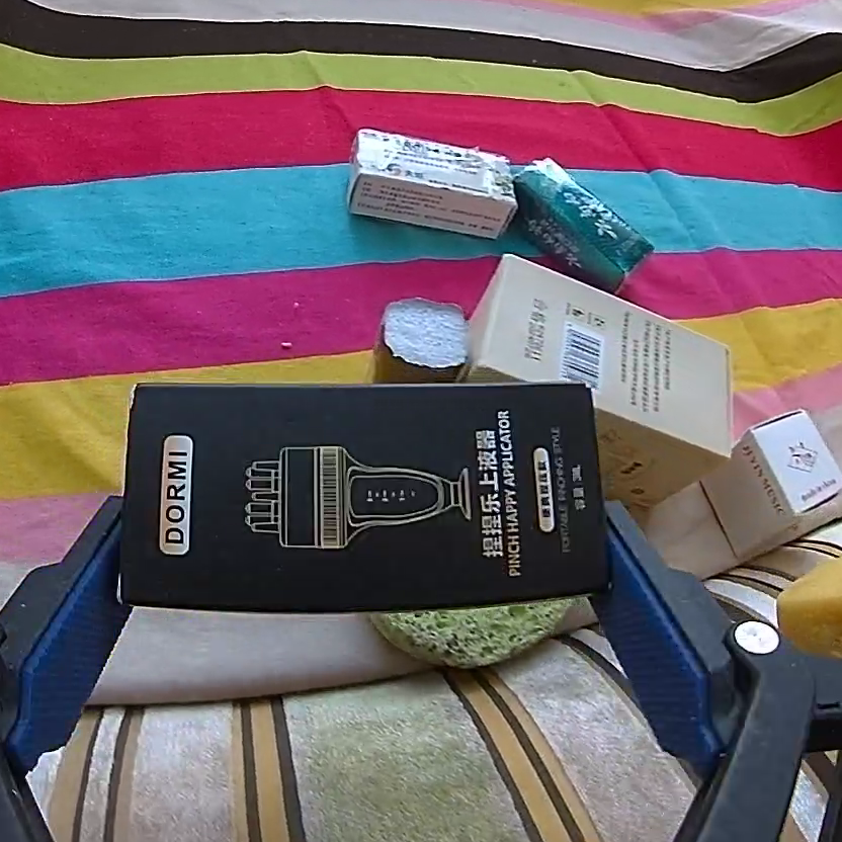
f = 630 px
Input: If this photo were mirrored left to right, would the part of the black DORMI box at (262,495) end up on the right half?
Output: Yes
Input: If the camera had to dodge the black DORMI box at (262,495), which way should it dodge, left or right?
Output: Right
